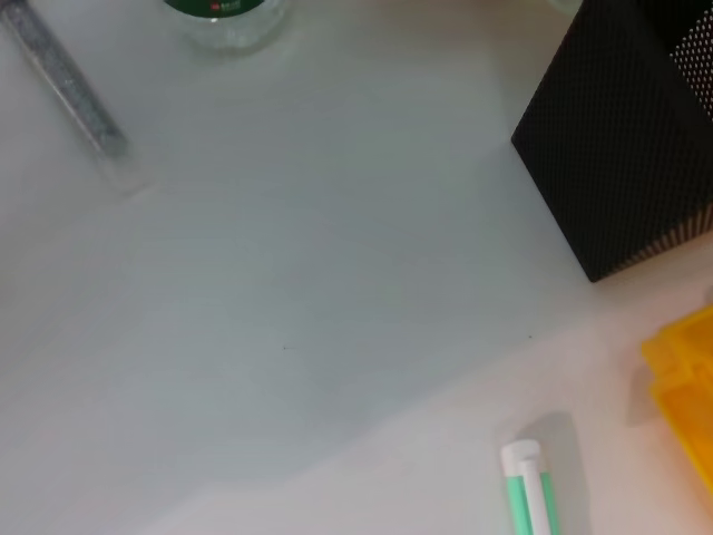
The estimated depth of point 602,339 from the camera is 10.6 in.
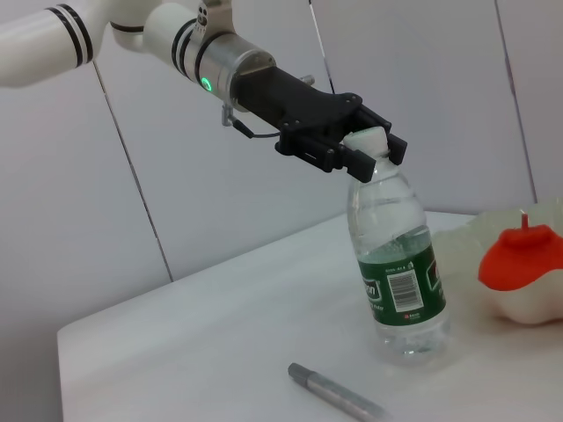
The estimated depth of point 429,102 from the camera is 32.1 in.
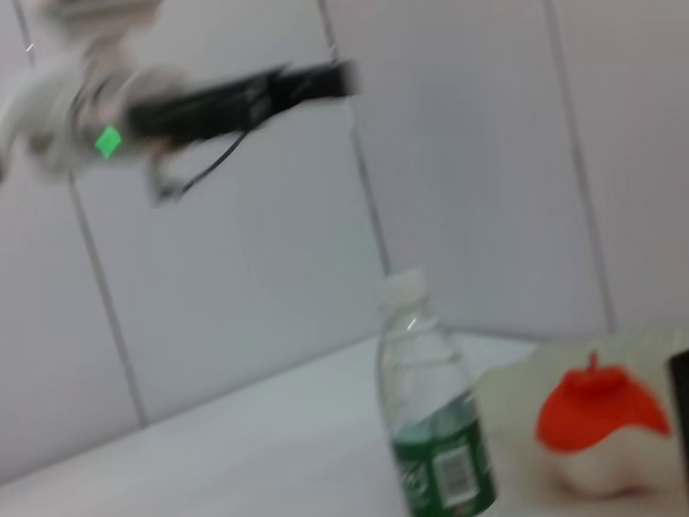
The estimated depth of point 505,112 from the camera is 30.6 in.
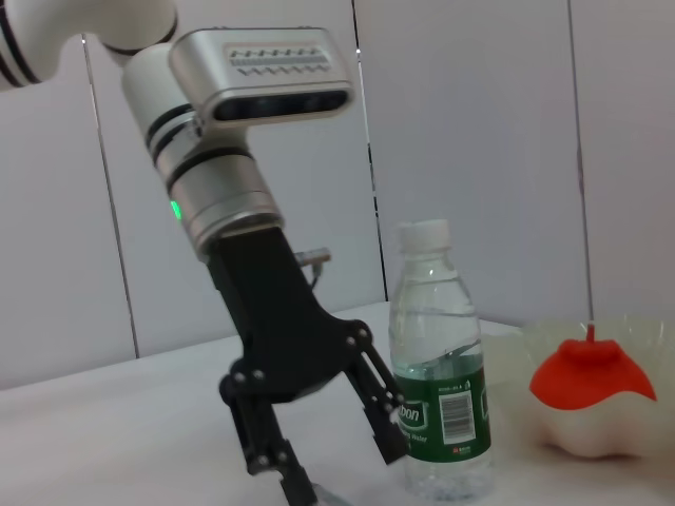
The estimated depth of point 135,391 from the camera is 28.4 in.
